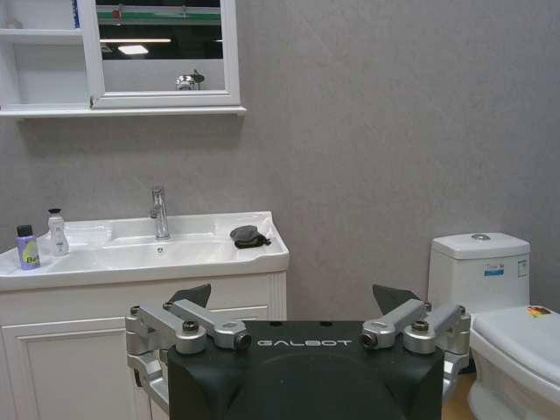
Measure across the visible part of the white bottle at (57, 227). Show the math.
Real span ≈ 15.1 cm
Edge pixels: (55, 208), (60, 256)
Apparent span = √((60 - 55)² + (256 - 208)²) = 48 px
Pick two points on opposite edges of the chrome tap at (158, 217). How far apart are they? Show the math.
Real span ≈ 19.1 cm
Edge pixels: (155, 186), (161, 238)
Apparent span = √((161 - 155)² + (238 - 186)²) = 52 px
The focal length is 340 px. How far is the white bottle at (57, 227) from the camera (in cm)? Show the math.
Depth = focal length · real span / apparent span = 340 · 15.1 / 48 = 107.0 cm
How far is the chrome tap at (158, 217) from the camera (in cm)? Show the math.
Depth = focal length · real span / apparent span = 340 · 19.1 / 52 = 124.9 cm
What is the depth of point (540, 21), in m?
1.340
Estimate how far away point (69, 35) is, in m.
1.069
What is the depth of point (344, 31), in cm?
125.9
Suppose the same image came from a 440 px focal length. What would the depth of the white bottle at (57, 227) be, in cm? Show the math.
Depth = focal length · real span / apparent span = 440 · 15.1 / 48 = 138.4 cm
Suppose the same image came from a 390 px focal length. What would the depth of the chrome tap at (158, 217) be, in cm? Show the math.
Depth = focal length · real span / apparent span = 390 · 19.1 / 52 = 143.3 cm
